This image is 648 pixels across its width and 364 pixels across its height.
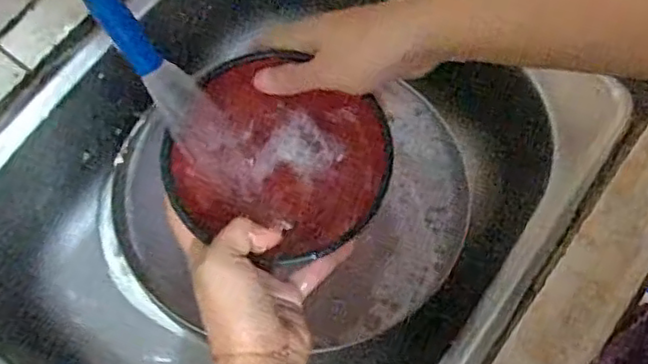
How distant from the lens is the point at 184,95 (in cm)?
38.7

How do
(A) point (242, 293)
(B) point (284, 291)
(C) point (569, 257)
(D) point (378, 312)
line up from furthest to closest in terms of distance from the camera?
(D) point (378, 312) > (C) point (569, 257) > (B) point (284, 291) > (A) point (242, 293)

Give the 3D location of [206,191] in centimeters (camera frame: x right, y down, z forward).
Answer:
(-7.8, 0.6, 43.8)

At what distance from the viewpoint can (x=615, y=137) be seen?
0.492m

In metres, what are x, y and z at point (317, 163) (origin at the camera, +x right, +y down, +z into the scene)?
(-0.004, -0.013, 0.449)

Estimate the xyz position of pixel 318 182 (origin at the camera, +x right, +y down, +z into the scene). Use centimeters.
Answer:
(-0.4, 0.0, 44.8)

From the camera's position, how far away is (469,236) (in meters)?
0.527

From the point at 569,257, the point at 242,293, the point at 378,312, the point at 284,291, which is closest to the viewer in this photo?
the point at 242,293

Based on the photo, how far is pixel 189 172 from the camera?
43.8 cm

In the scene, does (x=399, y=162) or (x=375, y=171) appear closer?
(x=375, y=171)

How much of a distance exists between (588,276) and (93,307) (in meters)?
0.407

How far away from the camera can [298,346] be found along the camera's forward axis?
37.9cm

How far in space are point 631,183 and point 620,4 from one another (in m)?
0.176

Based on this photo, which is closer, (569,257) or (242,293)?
(242,293)

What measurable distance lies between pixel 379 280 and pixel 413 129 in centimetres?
13.1

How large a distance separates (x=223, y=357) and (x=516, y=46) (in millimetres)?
239

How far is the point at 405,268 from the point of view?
1.726 ft

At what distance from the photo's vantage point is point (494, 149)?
53.1 cm

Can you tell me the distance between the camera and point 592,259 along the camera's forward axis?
1.525 ft

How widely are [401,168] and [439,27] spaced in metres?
0.184

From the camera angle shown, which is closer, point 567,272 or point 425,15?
point 425,15

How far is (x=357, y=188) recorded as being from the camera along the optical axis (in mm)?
443

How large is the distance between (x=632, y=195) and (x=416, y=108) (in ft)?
0.593
